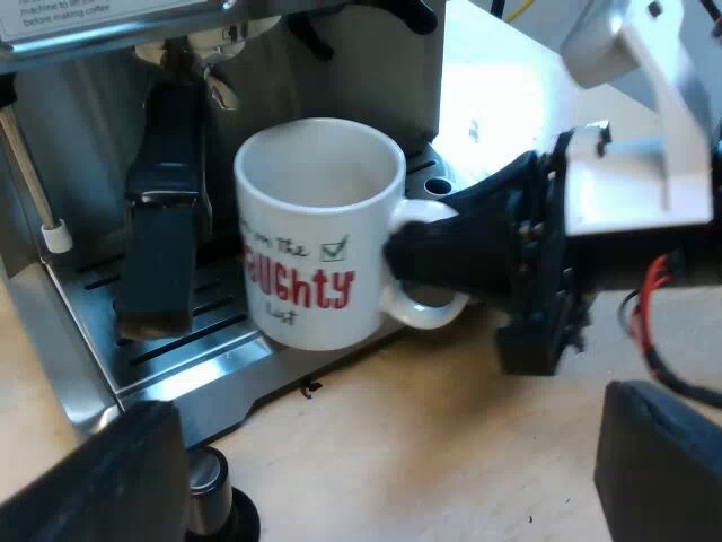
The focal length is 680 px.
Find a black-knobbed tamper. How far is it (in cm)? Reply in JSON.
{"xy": [210, 503], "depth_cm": 29.6}
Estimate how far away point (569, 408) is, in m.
0.42
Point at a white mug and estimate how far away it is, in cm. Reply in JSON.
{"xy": [319, 232], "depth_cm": 30.1}
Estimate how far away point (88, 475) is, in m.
0.09
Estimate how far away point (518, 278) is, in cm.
27.7
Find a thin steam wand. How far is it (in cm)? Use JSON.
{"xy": [32, 169], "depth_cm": 33.2}
